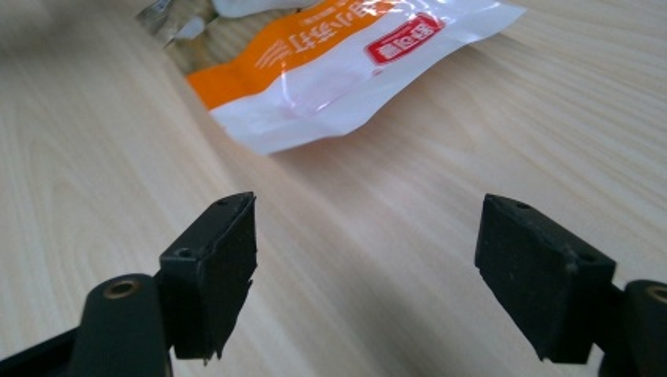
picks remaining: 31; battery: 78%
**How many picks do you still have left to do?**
31 picks

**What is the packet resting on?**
The packet is on a light wood-grain surface.

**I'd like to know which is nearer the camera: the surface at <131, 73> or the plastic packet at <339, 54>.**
The plastic packet at <339, 54>

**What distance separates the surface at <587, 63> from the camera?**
18.1 centimeters

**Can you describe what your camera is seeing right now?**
My two black gripper fingers are open above a light wood-grain surface, with a white and orange plastic packet lying near the top of the view.

